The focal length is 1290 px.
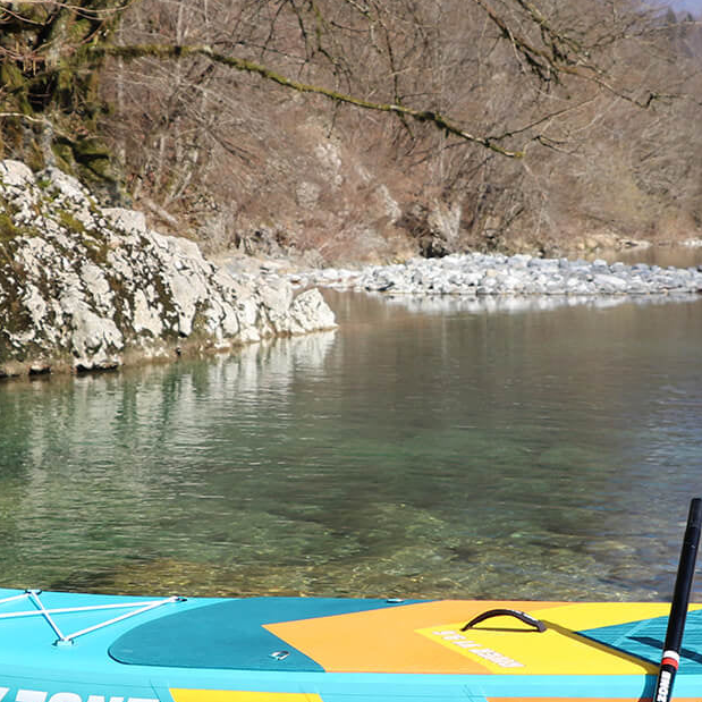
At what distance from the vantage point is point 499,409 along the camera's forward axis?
9.37 m

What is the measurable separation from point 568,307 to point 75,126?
7613mm

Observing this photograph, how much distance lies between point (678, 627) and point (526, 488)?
3951mm

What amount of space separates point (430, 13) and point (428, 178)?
14.9 metres

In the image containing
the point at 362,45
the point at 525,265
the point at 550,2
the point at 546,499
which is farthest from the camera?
the point at 525,265

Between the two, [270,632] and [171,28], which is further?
[171,28]

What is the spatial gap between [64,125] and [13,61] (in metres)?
1.14

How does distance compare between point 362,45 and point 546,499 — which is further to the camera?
point 362,45

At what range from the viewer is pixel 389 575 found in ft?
17.0

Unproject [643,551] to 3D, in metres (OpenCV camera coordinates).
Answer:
(1.26, 0.86, 5.56)

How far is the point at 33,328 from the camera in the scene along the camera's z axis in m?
10.5

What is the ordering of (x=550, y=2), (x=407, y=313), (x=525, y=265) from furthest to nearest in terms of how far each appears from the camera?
(x=525, y=265)
(x=407, y=313)
(x=550, y=2)

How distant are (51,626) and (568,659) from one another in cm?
126

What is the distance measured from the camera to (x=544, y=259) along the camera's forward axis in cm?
2649

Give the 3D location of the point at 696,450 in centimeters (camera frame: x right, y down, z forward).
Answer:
(208, 60, 774)

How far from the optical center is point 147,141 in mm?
17995

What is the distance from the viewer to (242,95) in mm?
18715

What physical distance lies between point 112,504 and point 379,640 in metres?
3.56

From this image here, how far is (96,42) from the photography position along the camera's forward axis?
12.4 metres

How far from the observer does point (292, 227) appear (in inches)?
893

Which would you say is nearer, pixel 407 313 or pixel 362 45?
pixel 362 45

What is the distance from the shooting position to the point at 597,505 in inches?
254

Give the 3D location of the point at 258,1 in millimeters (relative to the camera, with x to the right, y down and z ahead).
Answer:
(-841, -3156, 11553)
